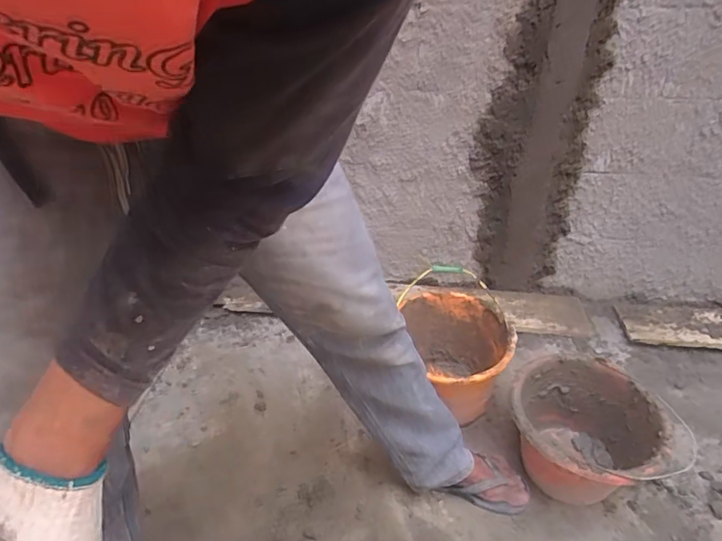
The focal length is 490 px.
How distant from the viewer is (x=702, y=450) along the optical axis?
1.049m

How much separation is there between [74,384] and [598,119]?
1.206m

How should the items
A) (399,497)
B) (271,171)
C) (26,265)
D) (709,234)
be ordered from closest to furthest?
(271,171) < (26,265) < (399,497) < (709,234)

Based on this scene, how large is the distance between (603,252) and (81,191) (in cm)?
129.5

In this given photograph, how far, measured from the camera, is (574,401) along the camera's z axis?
41.67 inches

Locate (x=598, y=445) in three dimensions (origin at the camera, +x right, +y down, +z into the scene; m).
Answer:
(0.504, 0.370, 1.029)

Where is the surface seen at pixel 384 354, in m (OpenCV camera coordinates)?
(0.038, 0.135, 0.789)

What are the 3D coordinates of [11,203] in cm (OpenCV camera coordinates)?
(-36.1, -7.0, 52.4)

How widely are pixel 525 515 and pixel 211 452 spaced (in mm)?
660

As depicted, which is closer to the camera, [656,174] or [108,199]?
[108,199]

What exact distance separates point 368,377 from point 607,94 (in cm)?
86.1

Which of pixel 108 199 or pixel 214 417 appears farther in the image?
pixel 214 417

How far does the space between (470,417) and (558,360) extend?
11.01 inches

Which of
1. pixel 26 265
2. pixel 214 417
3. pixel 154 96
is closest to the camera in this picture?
pixel 154 96

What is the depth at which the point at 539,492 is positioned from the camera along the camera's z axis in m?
0.988

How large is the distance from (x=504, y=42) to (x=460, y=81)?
12.7cm

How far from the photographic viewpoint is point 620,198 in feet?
4.144

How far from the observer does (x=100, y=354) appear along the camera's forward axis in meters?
0.354

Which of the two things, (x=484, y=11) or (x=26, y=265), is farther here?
(x=484, y=11)

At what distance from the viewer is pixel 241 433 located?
1121mm

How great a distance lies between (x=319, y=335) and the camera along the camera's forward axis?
76.1cm

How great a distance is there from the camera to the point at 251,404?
1.198 metres

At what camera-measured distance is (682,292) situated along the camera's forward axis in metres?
1.378
